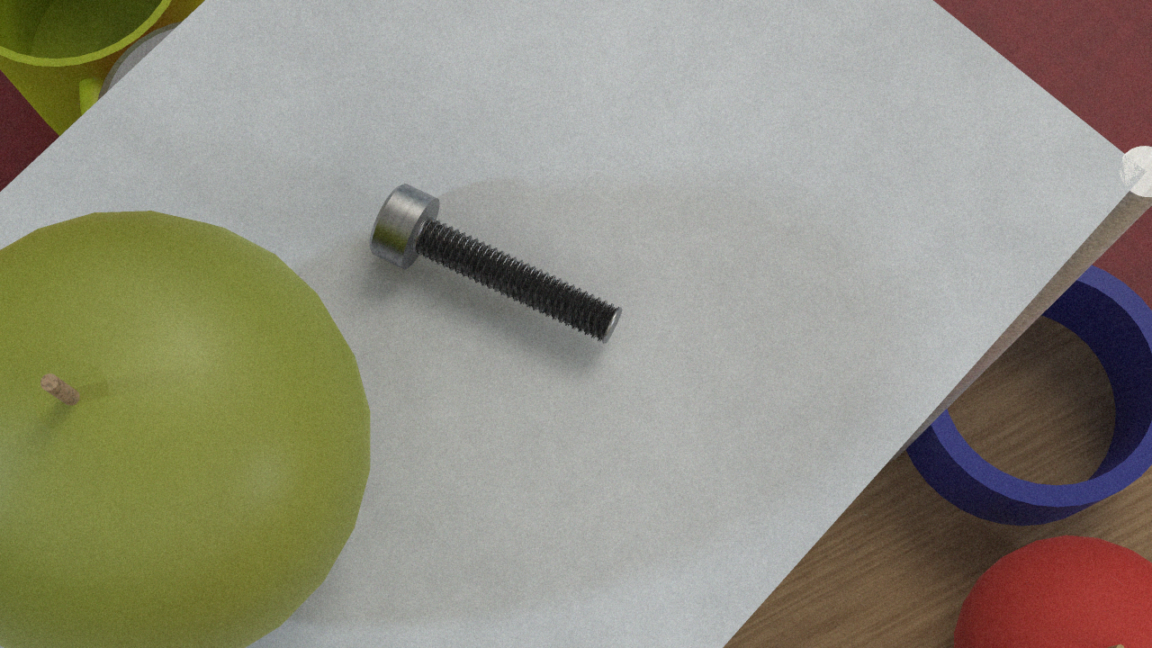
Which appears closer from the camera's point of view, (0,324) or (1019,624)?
(0,324)

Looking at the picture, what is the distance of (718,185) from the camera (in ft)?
1.068

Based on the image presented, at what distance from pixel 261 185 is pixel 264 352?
8.2cm

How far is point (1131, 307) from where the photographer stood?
22.84 inches

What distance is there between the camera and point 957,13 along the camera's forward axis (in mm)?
663

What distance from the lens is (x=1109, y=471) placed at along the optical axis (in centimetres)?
57.0

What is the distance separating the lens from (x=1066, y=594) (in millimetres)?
531

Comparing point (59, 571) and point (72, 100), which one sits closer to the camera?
point (59, 571)

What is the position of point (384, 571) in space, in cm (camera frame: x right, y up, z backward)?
(-3.6, -4.6, -30.7)

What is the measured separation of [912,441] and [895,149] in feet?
0.877

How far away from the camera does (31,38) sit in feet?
2.159

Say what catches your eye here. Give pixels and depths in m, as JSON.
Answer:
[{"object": "bolt", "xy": [464, 255], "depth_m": 0.312}]

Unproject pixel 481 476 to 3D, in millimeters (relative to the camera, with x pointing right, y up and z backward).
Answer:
(-18, -29, -311)

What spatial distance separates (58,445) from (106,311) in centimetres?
2.1

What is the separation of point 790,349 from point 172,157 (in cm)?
12.9

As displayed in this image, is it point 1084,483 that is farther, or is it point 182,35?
point 1084,483

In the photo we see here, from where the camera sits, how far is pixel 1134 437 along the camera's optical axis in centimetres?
58.3

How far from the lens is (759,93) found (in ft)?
1.085
